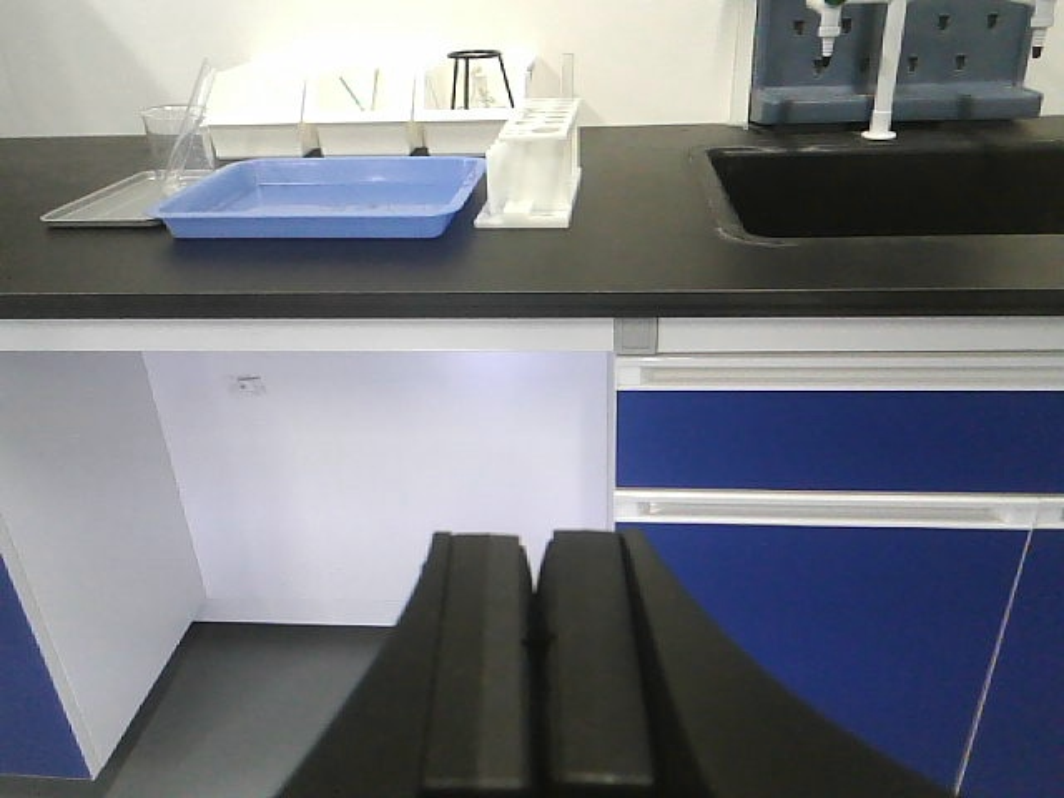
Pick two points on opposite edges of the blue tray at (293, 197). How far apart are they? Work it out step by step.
Actual size ~ 32.5 cm
Edge pixels: (172, 197), (467, 197)
Size in the image = 467 - 172 = 295 px
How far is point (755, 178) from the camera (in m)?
1.144
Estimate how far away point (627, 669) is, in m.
0.089
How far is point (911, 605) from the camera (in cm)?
82.2
